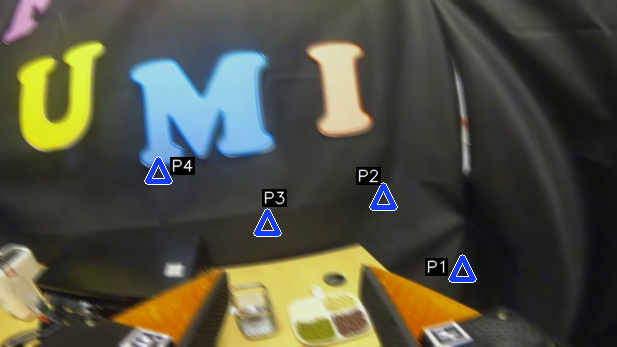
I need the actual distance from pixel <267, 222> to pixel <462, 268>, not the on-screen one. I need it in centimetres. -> 70.6 cm.
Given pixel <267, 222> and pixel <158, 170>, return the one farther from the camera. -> Pixel <267, 222>.
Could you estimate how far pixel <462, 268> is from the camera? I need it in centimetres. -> 76.7 cm.
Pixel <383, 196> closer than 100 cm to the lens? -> Yes.
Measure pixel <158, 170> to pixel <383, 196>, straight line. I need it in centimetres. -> 63.9 cm.
